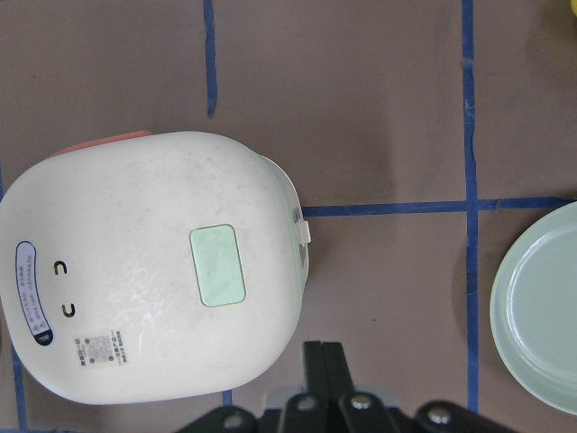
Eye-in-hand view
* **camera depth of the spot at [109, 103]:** 43 cm
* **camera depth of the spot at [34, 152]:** 44 cm
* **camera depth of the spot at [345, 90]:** 40 cm
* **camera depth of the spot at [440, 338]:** 41 cm
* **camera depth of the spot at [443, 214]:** 40 cm
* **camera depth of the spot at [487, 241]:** 40 cm
